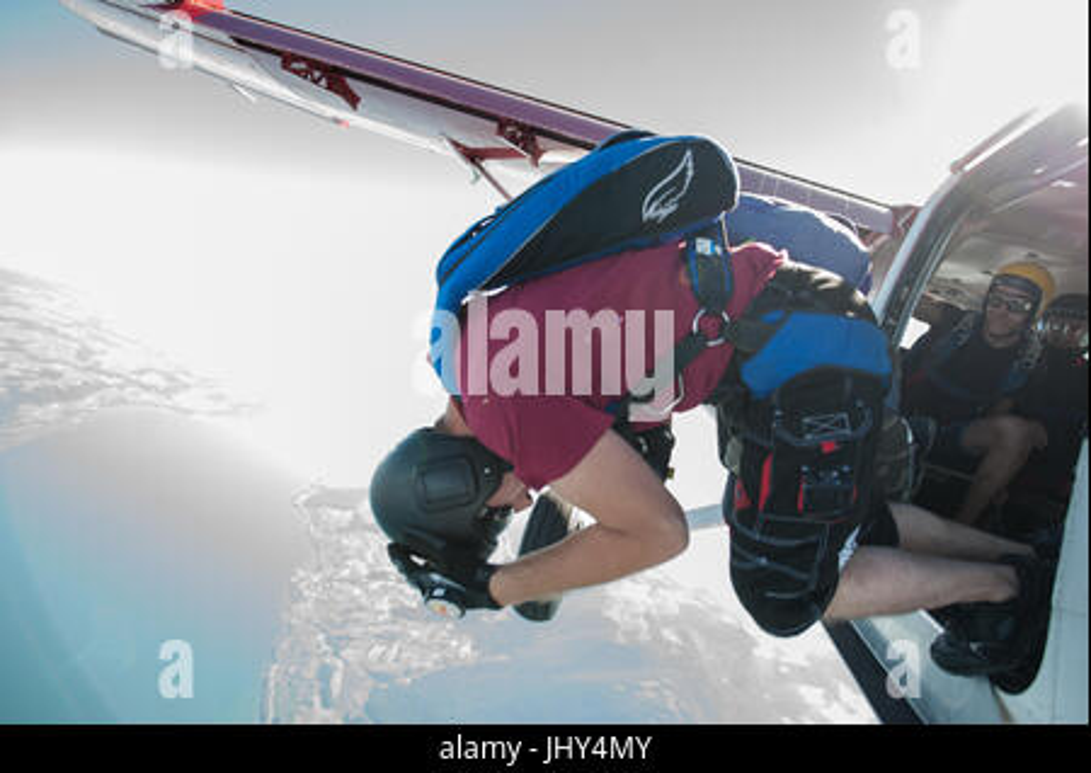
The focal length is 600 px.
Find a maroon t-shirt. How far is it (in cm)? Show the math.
Location: (585, 354)
Opposite edges: (464, 418), (781, 253)
Apparent span = √((781 - 464)² + (418 - 253)²) = 357 px
Actual span ≈ 50.0 cm
Distance = focal length × actual span / apparent span = 600 × 50.0 / 357 = 84.0 cm
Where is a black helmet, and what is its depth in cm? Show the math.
Location: (440, 495)
Opposite edges: (384, 459), (498, 534)
Apparent span = √((498 - 384)² + (534 - 459)²) = 136 px
Actual span ≈ 22.8 cm
Distance = focal length × actual span / apparent span = 600 × 22.8 / 136 = 100.6 cm
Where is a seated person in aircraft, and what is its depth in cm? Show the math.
Location: (983, 386)
Opposite edges: (958, 519), (1004, 267)
Apparent span = √((1004 - 958)² + (519 - 267)²) = 256 px
Actual span ≈ 71.8 cm
Distance = focal length × actual span / apparent span = 600 × 71.8 / 256 = 168.3 cm
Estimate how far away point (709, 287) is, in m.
0.909
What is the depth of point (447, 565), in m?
0.991
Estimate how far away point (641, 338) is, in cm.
87.6
